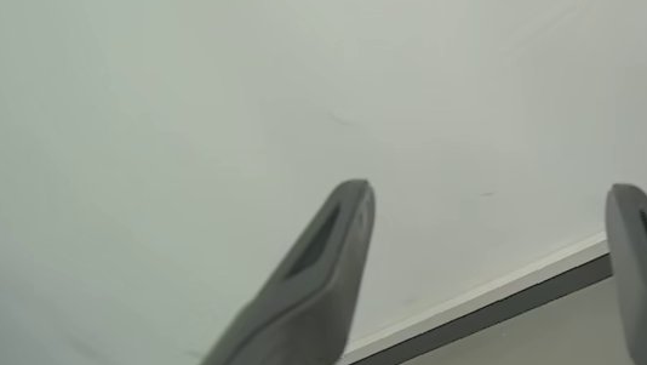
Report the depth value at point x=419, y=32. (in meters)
0.571 m
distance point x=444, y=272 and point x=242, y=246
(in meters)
0.263 m
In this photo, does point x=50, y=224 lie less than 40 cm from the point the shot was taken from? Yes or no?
no
